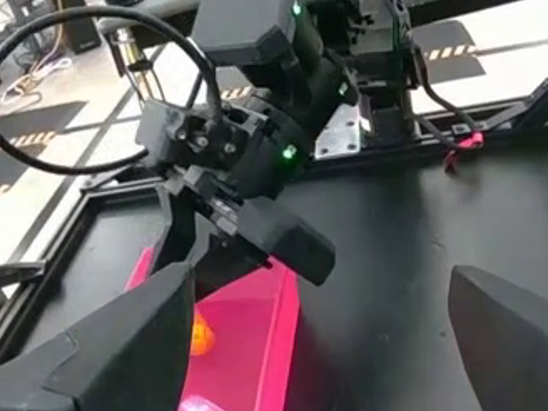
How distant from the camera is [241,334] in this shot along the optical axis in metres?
0.443

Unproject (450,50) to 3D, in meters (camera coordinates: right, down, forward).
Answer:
(0.907, -0.796, 2.755)

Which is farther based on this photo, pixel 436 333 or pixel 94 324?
pixel 436 333

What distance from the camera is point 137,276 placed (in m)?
0.439

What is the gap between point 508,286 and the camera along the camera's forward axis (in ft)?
0.305

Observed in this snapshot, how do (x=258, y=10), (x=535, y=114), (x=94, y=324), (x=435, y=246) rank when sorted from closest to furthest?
(x=94, y=324)
(x=258, y=10)
(x=435, y=246)
(x=535, y=114)

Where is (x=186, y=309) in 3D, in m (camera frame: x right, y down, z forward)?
(-0.016, 0.019, 0.099)

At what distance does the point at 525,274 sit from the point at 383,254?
115 millimetres

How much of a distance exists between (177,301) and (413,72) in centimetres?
49.6

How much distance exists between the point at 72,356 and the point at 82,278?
0.525 metres

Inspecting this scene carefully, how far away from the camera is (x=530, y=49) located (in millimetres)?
2567

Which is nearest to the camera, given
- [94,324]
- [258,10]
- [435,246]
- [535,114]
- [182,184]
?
[94,324]

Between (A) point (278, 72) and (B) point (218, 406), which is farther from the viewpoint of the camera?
(B) point (218, 406)

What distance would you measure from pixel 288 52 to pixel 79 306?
0.340 meters

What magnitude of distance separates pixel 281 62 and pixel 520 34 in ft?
9.256

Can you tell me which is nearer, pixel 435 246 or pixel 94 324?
pixel 94 324

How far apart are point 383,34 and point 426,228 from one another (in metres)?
0.181

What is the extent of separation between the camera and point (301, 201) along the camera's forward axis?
1.870 ft

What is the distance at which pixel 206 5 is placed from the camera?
32.0 centimetres

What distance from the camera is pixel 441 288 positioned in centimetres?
43.0

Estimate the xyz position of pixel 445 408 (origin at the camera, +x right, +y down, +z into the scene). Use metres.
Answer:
(0.110, 0.131, 0.350)

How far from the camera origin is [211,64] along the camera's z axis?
0.314 m

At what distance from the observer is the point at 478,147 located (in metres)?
0.566
